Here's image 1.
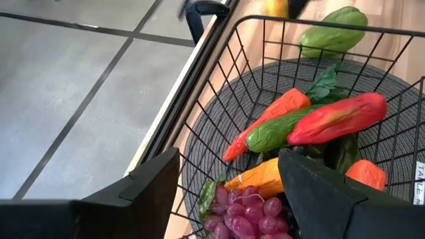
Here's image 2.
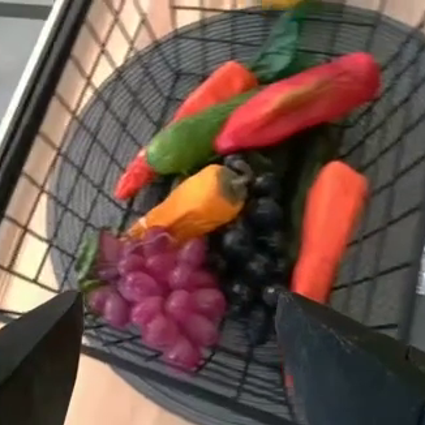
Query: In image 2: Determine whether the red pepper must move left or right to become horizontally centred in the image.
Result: Left
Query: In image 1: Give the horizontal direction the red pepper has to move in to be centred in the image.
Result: Left
